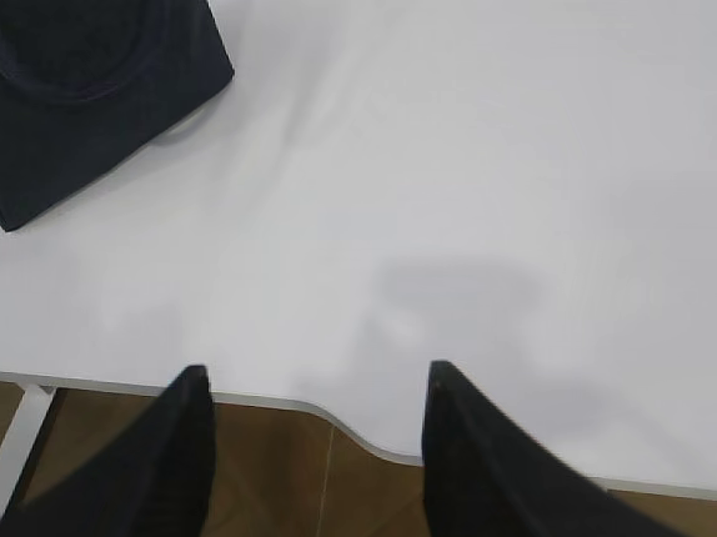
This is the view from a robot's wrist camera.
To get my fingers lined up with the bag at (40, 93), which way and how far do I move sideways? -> 17 cm to the left.
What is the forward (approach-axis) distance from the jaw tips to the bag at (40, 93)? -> Approximately 32 cm.
